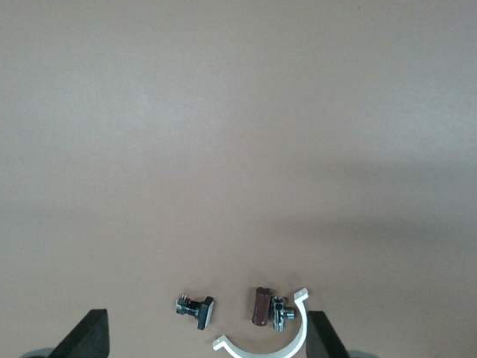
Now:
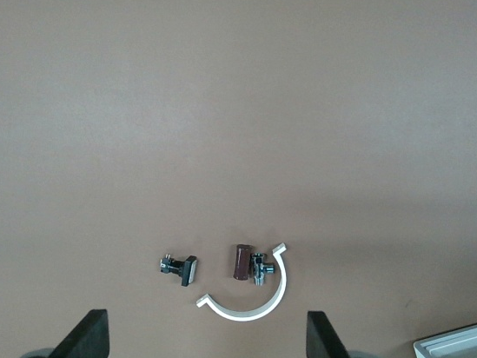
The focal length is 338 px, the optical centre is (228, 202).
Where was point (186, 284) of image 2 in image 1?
[202, 327]
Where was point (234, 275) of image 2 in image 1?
[252, 320]
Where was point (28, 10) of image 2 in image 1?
[40, 40]
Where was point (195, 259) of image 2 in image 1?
[213, 300]
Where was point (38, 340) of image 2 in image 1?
out of view
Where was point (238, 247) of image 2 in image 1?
[257, 291]
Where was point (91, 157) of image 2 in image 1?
[105, 194]
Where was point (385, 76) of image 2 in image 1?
[424, 113]
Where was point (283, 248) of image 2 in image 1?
[306, 296]
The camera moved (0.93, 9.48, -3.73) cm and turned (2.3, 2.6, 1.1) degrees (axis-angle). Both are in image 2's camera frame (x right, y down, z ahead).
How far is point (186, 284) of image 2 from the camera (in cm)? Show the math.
In image 1: (202, 327)
Lens distortion: small
With the camera's turn undone = (202, 327) rotated by (-2.3, -2.6, -1.1) degrees = (189, 344)
Shift in y = 344 - 284 = 60 px
Pixels from centre = 344 - 202 = 142 px
Depth = (focal length · move down - pixels from centre · move ahead) / shift = (338 · 9.48 - 142 · (-3.73)) / 60 = (3204.24 - (-529.66)) / 60 = 3733.9 / 60 = 62.2 cm
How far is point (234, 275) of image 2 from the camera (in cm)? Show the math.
In image 1: (252, 320)
Lens distortion: small
With the camera's turn undone = (252, 320) rotated by (-2.3, -2.6, -1.1) degrees = (239, 335)
Shift in y = 335 - 275 = 60 px
Pixels from centre = 335 - 202 = 133 px
Depth = (focal length · move down - pixels from centre · move ahead) / shift = (338 · 9.48 - 133 · (-3.73)) / 60 = (3204.24 - (-496.09)) / 60 = 3700.33 / 60 = 61.7 cm
